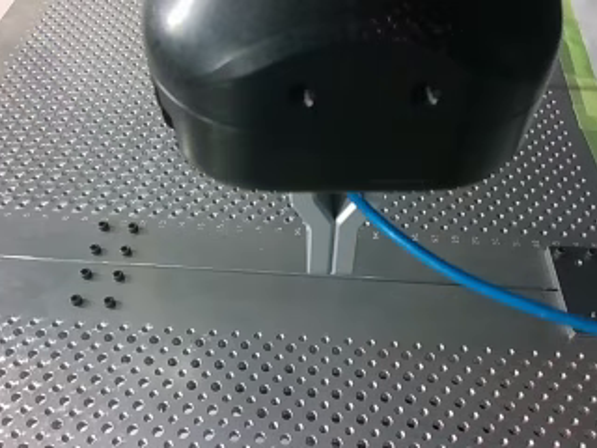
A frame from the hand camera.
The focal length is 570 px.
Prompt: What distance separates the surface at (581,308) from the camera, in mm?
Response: 521 mm or so.

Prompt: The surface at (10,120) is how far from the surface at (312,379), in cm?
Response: Somewhere around 48.6 cm.

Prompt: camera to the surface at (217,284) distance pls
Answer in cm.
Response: Maybe 53.1 cm.

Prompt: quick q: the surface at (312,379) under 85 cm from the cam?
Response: Yep

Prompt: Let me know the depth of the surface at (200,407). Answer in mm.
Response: I'd estimate 452 mm.

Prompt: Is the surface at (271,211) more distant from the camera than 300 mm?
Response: Yep

